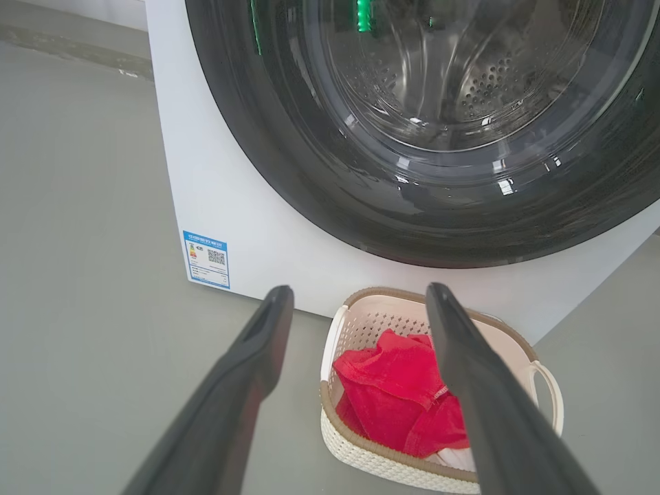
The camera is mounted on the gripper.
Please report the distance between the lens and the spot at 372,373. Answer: 15.9 in
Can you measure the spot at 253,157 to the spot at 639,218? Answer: 16.5 in
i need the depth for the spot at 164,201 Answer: 27.9 in
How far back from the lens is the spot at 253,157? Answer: 13.9 in
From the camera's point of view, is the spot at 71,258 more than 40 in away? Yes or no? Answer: no
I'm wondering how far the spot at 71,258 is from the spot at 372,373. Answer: 20.6 in
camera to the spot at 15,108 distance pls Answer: 34.1 in
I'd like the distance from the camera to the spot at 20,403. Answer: 16.5 in
